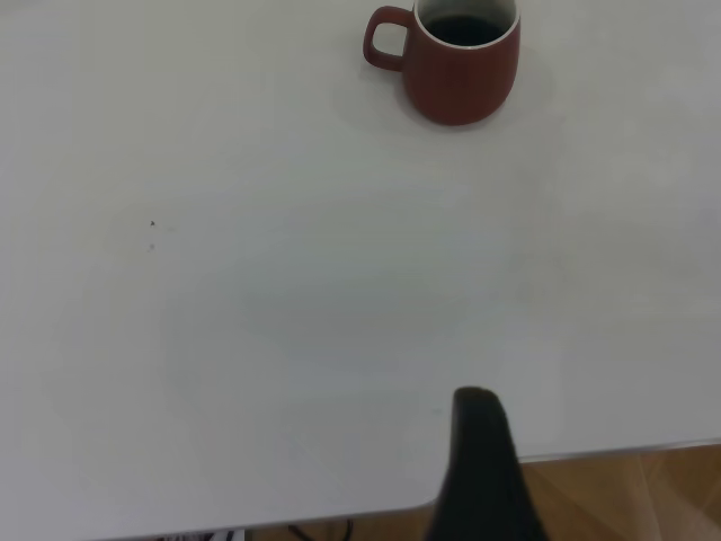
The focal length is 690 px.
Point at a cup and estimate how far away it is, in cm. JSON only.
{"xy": [456, 63], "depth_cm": 52.7}
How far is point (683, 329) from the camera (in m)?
0.503
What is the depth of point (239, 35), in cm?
65.1
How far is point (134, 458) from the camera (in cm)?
47.8
